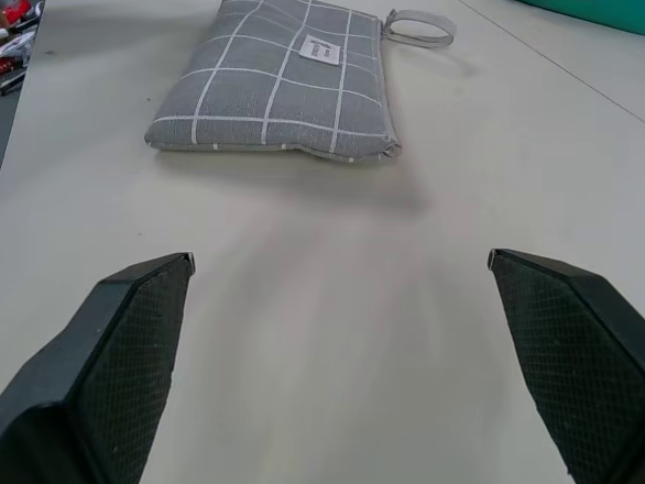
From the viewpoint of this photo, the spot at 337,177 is 21.5 cm away.
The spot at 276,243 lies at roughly 18.1 cm from the camera.
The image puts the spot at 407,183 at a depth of 22.0 cm.
